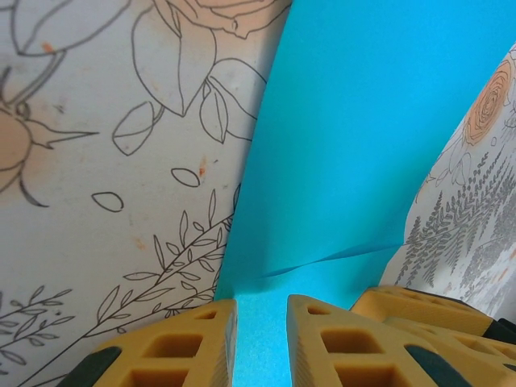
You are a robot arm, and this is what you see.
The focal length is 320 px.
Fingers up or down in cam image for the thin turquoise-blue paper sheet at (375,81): up
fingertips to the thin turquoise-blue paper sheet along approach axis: 1 in
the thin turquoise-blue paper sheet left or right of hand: right
